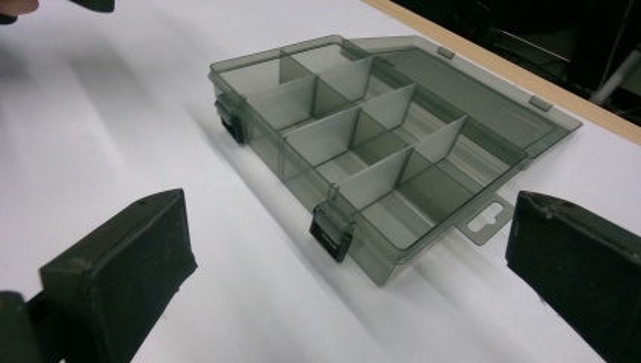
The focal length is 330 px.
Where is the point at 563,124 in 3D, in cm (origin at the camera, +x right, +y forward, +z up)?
(23.1, 31.0, 5.3)

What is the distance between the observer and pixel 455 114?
0.24 meters

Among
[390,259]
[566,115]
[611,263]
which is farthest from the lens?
[566,115]

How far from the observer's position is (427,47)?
0.39 m

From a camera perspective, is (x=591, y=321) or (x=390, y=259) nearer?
(x=591, y=321)

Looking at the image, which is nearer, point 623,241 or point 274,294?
point 623,241

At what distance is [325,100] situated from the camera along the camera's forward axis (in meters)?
0.25

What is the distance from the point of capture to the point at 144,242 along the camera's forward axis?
68 millimetres

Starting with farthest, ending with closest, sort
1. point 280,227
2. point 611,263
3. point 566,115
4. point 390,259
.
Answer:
point 566,115 > point 280,227 > point 390,259 > point 611,263

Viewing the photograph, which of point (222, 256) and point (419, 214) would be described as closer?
point (222, 256)

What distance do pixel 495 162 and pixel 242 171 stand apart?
182 millimetres

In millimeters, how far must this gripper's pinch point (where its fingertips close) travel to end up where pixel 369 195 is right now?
103

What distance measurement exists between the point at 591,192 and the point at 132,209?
1.030 feet

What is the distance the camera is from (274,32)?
39.0cm

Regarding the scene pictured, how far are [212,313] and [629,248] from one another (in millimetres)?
162

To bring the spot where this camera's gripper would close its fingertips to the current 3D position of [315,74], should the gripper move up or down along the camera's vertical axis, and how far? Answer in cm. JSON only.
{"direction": "up", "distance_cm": 8.7}

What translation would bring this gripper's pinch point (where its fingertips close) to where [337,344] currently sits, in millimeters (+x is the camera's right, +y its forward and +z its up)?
(0, 49, -74)

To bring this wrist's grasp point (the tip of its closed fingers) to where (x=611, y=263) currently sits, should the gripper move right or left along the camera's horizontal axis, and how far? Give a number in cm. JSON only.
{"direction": "right", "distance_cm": 4.7}

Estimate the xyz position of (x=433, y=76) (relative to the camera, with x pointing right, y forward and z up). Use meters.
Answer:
(0.121, 0.348, 0.111)

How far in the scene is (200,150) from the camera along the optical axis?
0.24 metres

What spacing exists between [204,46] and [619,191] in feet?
1.32

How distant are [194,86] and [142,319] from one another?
0.877 feet

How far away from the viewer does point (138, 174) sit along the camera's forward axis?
0.22 m

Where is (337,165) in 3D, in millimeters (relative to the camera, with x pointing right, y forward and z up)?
(13, 245, 11)

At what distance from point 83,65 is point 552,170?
0.42 meters

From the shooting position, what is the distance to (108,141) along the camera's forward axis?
0.24 metres

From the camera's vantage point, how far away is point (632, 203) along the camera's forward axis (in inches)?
9.90
